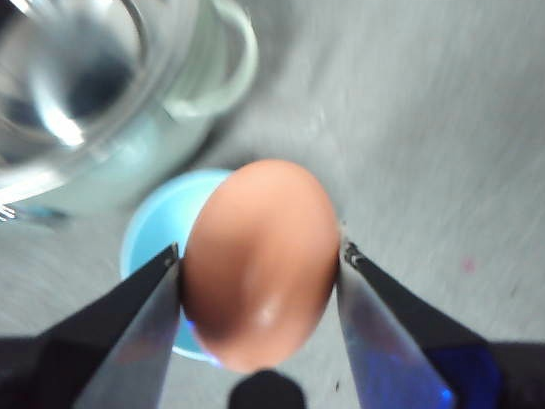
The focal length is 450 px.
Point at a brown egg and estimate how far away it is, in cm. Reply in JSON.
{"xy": [259, 263], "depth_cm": 11.1}
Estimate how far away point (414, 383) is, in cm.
8.1
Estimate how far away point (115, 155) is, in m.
0.24
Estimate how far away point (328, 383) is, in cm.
33.5
